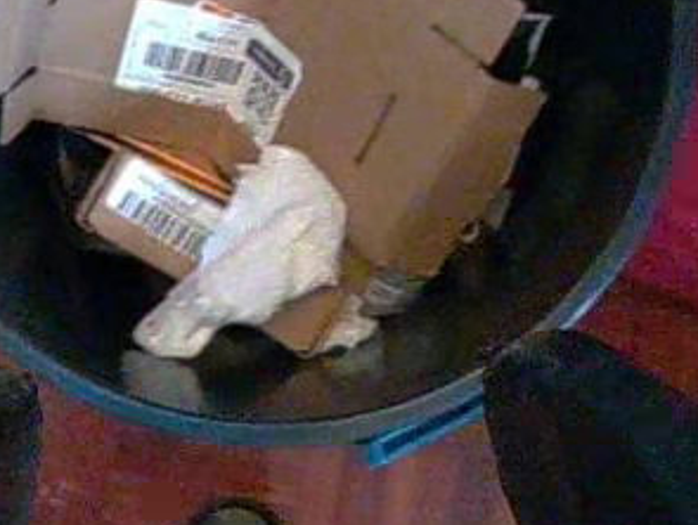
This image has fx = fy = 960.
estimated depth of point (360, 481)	24.8 inches
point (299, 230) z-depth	16.8 inches
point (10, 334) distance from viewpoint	12.7 inches
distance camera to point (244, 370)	16.1 inches
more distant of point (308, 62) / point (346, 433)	point (308, 62)
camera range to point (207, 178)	17.7 inches
